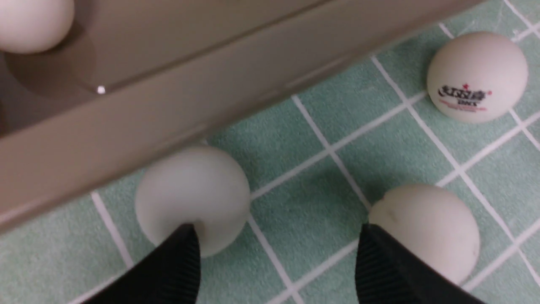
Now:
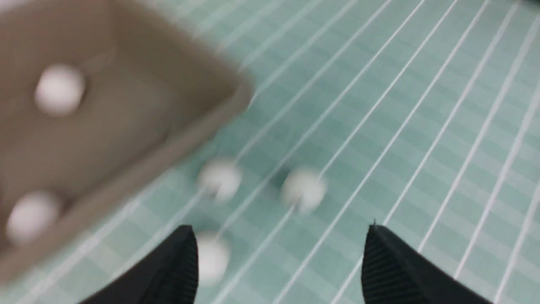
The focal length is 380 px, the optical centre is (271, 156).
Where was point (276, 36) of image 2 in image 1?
out of view
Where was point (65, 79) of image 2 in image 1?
out of view
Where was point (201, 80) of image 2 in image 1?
out of view
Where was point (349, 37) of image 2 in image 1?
out of view
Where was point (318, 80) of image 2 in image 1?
out of view
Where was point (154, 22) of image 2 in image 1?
out of view
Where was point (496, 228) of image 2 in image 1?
out of view
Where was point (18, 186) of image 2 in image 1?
out of view
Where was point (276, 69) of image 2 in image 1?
out of view
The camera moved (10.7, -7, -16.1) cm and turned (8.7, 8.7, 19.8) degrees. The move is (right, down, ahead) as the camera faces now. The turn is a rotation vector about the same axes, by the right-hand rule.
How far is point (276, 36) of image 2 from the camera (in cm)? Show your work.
Same point in image 1: out of view, so can't triangulate
Estimated depth ≈ 52.1 cm
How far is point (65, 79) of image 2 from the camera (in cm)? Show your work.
Same point in image 1: out of view, so can't triangulate
Estimated depth ≈ 39.1 cm
